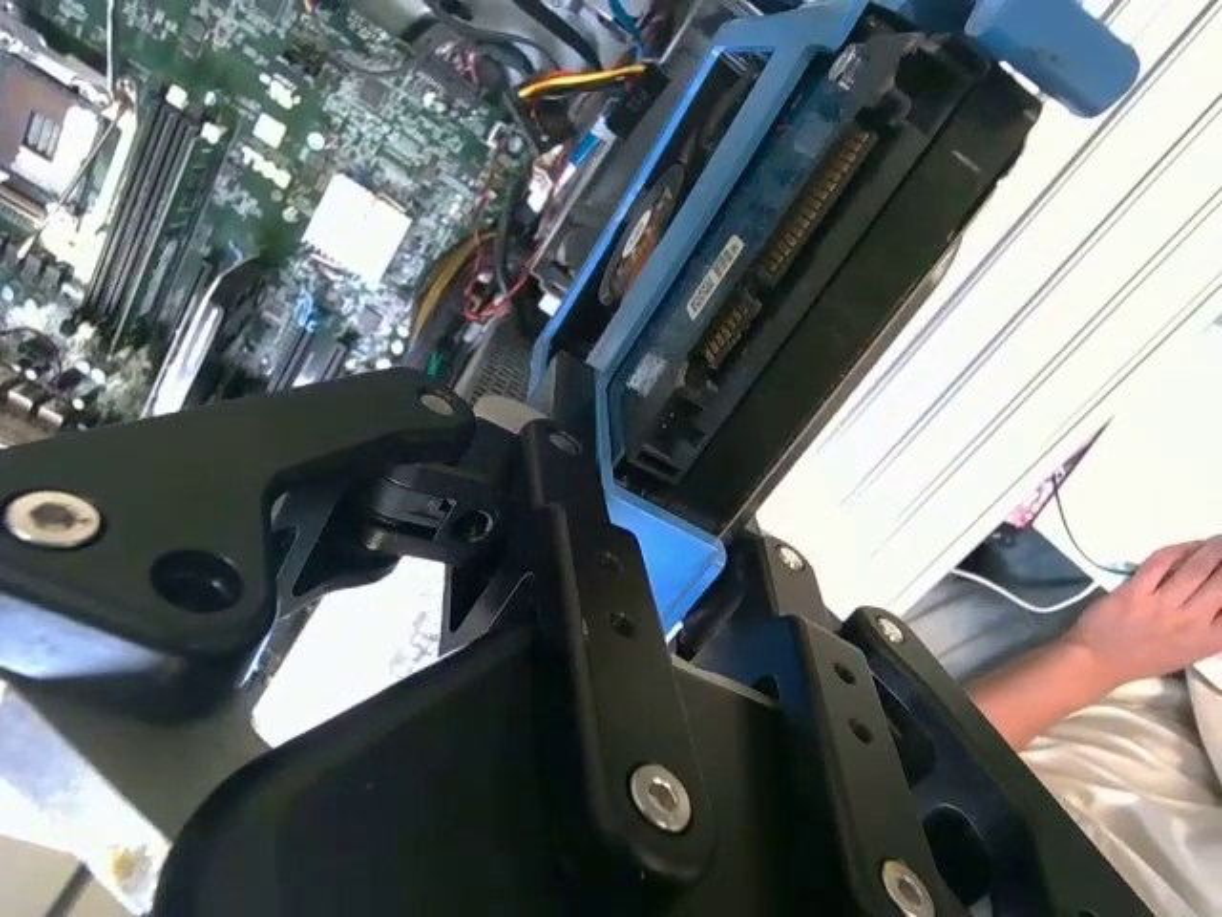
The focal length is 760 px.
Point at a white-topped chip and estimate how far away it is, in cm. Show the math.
Pixel: (358, 230)
Opposite edges: (319, 207), (396, 253)
Size in the image = sqrt((396 - 319)^2 + (253 - 207)^2) = 90 px
Real size: about 4.5 cm
Distance = focal length * real size / size in the image = 760 * 4.5 / 90 = 38.0 cm
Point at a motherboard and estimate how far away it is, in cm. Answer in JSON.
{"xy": [239, 180], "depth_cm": 39.7}
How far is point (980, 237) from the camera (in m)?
0.431
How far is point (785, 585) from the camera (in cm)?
11.5
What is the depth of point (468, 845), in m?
0.060
